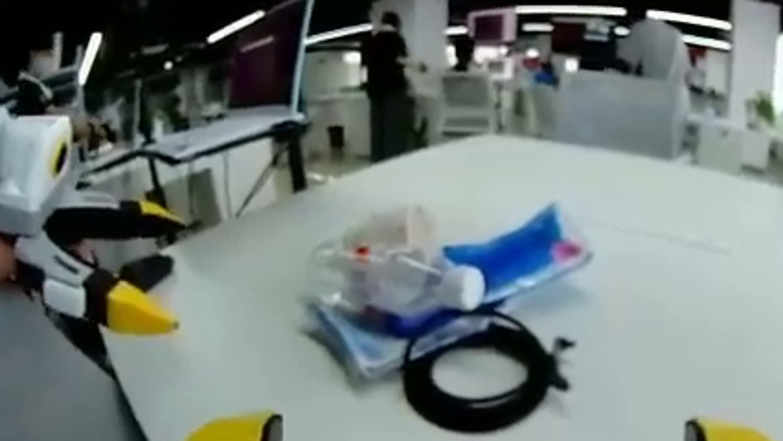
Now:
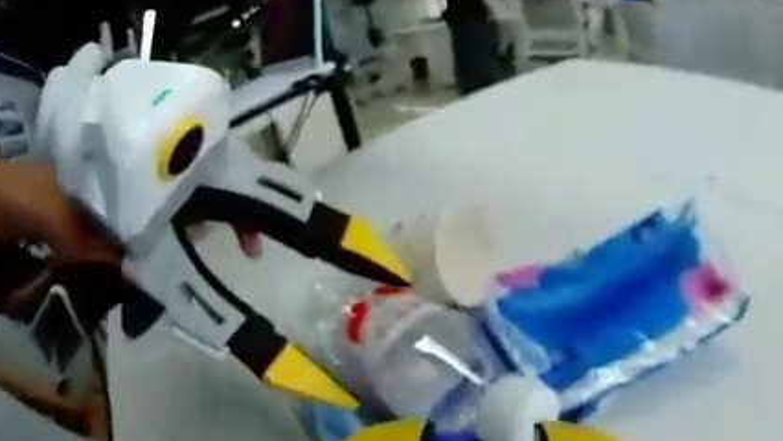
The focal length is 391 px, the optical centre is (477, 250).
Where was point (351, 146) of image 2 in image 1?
[298, 188]
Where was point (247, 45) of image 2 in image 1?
[174, 89]
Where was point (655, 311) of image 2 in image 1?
[533, 260]
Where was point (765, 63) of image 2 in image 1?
[653, 140]
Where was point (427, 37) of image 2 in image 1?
[346, 106]
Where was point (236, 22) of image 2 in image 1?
[168, 64]
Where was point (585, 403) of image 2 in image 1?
[497, 300]
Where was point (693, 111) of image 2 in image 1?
[577, 173]
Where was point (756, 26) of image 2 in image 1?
[645, 106]
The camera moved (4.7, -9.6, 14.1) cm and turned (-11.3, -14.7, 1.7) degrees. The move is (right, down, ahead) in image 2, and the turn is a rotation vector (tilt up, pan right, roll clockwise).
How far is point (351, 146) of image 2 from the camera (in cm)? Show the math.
In image 1: (298, 188)
Lens distortion: too large to triangulate
Depth by eye ~ 73.8 cm
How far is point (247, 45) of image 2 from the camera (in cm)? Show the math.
In image 1: (174, 89)
Lens distortion: too large to triangulate
Depth by eye ~ 441.1 cm
